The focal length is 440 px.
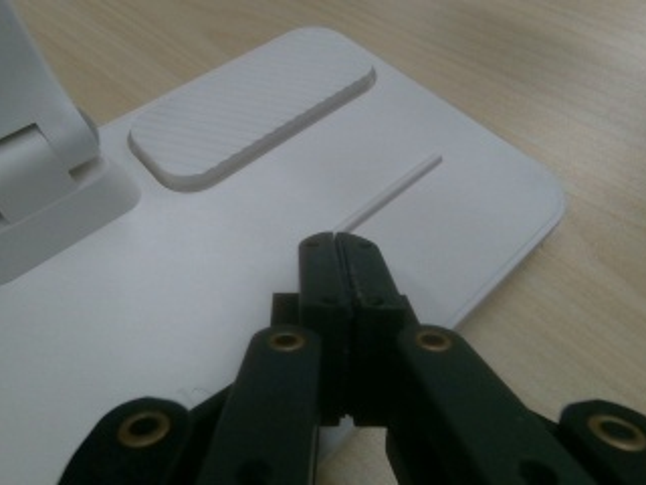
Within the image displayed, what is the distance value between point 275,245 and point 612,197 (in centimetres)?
12.0

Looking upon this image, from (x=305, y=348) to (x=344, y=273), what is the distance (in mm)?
23

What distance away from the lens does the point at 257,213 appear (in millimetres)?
125

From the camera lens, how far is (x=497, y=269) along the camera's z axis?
0.123 m

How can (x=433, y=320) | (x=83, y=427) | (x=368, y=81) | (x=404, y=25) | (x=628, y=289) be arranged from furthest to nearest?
(x=404, y=25)
(x=368, y=81)
(x=628, y=289)
(x=433, y=320)
(x=83, y=427)

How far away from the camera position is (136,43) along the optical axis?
0.199 metres

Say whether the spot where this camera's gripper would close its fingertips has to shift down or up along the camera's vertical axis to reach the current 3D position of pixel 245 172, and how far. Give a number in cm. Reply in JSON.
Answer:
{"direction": "up", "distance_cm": 2.8}

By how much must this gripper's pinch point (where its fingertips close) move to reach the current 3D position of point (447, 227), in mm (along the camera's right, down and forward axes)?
(34, -11, 16)

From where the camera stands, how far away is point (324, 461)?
3.93 inches

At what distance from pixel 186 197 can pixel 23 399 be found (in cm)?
6.5

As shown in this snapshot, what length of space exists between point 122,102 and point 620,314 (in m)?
0.191

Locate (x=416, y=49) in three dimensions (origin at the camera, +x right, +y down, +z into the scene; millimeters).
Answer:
(43, -89, 204)

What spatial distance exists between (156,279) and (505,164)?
111 mm

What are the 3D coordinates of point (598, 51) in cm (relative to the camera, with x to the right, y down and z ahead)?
(12.6, -8.7, 20.8)

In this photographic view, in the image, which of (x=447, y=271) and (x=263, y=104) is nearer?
(x=447, y=271)

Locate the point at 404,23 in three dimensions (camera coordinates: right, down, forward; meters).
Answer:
(0.040, -0.107, 0.217)

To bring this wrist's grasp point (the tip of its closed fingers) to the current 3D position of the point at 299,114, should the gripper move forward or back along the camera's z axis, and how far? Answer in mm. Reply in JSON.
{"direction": "forward", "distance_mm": 31}

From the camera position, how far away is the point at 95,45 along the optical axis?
19.8 centimetres

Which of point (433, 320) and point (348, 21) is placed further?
point (348, 21)

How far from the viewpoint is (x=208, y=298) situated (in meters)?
0.110

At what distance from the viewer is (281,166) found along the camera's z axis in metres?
0.135

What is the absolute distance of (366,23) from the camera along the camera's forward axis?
8.50 inches

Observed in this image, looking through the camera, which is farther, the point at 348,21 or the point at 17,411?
the point at 348,21

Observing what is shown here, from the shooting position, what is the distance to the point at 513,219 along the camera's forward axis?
132mm

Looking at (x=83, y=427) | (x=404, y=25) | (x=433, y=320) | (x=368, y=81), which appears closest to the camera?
(x=83, y=427)

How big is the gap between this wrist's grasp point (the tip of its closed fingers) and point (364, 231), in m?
0.019

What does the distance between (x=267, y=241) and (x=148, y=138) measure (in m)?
0.053
